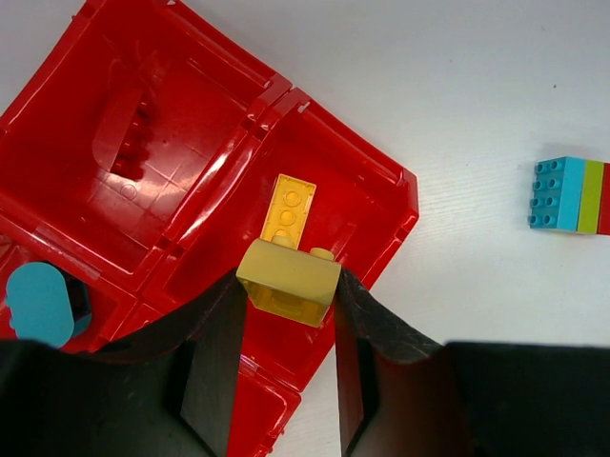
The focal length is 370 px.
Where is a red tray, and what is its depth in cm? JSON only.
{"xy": [149, 138], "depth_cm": 29.1}
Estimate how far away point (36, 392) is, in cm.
3.8
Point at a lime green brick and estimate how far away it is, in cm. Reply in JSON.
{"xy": [594, 168], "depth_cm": 31.9}
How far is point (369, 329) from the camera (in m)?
0.086
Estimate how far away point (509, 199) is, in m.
0.342
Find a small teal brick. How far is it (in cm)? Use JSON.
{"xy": [558, 183], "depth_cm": 31.7}
